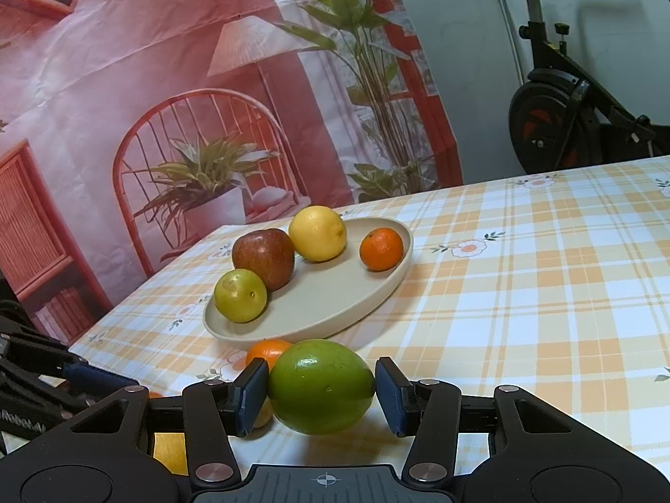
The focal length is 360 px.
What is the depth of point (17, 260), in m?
0.601
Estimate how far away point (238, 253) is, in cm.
34.3
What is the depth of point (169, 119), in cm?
68.6
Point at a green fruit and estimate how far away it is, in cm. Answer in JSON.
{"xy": [321, 386], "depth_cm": 13.1}
